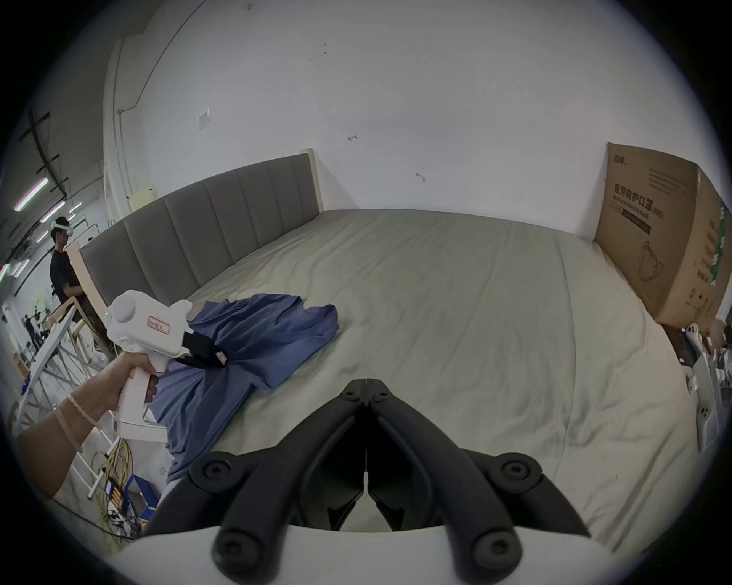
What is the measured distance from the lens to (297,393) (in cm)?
29.1

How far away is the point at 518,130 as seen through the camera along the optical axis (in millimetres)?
583

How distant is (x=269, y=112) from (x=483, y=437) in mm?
1664

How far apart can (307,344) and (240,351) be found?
134mm

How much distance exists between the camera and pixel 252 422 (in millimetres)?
250

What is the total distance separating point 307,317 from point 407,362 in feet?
0.68

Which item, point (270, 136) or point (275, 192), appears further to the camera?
point (270, 136)

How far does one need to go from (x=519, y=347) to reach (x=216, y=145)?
7.110 feet

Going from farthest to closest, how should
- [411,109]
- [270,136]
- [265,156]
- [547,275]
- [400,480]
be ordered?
1. [265,156]
2. [270,136]
3. [411,109]
4. [547,275]
5. [400,480]

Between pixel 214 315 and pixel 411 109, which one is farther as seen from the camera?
pixel 411 109

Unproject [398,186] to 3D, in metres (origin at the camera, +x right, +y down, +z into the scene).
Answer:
(0.160, -0.529, 0.980)

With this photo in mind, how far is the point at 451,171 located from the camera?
0.83 meters

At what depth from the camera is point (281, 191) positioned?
0.89 meters

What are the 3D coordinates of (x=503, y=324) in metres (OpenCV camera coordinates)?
(0.255, 0.058, 0.349)

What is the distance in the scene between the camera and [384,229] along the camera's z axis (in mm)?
790

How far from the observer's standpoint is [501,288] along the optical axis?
1.414ft

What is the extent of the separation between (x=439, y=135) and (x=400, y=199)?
0.38 metres

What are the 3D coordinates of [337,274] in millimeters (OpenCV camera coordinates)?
(-73, -49, 558)

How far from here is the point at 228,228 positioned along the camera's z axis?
693 millimetres

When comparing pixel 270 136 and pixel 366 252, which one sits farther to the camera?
pixel 270 136

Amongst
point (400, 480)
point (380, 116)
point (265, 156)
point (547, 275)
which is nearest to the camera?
point (400, 480)

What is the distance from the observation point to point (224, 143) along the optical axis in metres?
1.18

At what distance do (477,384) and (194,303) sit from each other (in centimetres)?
75.4
